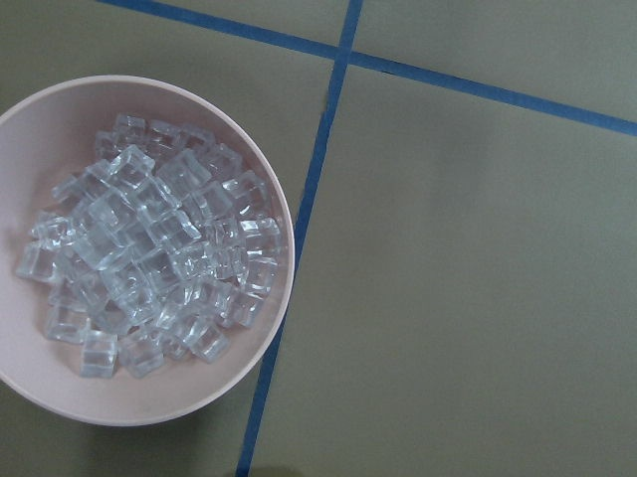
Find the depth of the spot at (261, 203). Around 0.309 metres.
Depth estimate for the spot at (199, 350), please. Close to 0.316 metres.
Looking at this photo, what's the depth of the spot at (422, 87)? Roughly 0.356 metres from the viewpoint.
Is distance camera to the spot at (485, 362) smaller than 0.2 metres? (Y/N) N
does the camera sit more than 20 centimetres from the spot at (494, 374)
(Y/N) Y
